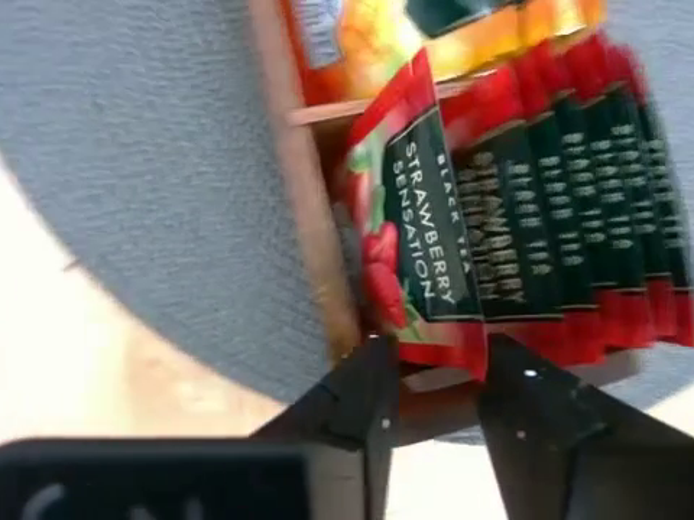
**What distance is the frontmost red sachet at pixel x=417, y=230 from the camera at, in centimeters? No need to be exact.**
Its depth is about 10cm.

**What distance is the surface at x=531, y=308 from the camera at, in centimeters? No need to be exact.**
Its depth is about 9cm.

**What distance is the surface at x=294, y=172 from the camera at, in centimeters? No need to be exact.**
Its depth is about 12cm.

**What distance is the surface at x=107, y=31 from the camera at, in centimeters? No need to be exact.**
Its depth is about 16cm.

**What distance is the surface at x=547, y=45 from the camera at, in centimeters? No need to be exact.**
Its depth is about 9cm.

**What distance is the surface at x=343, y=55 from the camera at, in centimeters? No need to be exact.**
Its depth is about 12cm.

